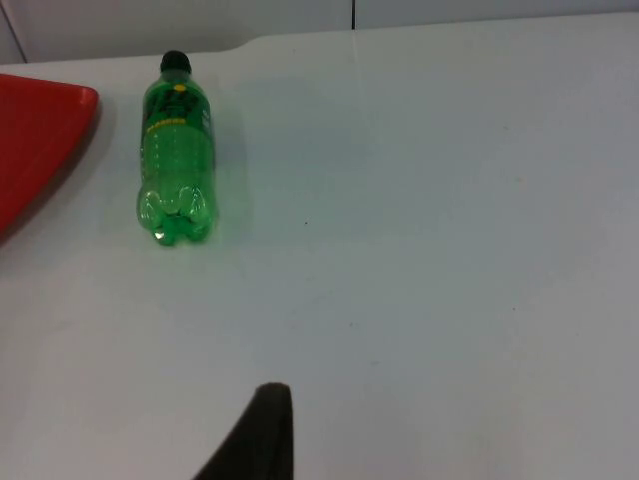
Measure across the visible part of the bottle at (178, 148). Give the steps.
Actual size ≈ 6.1 cm
Edges: (141, 148), (213, 148)
Size in pixels = 213 - 141 = 72 px
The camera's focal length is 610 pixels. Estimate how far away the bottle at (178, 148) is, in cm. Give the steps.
Depth = focal length · actual size / size in pixels = 610 · 6.1 / 72 = 51.7 cm
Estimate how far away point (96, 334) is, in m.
0.462
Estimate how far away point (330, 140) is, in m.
0.599
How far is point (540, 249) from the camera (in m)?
0.499
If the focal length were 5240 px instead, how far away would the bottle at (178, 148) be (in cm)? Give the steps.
Depth = focal length · actual size / size in pixels = 5240 · 6.1 / 72 = 443.9 cm
